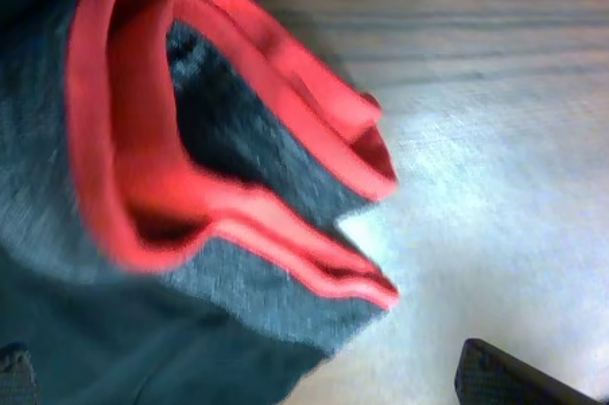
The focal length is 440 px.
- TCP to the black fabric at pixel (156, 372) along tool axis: 8.0 cm.
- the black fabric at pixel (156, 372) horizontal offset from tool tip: Left 4.3 cm.
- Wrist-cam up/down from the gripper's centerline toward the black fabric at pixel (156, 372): Down.
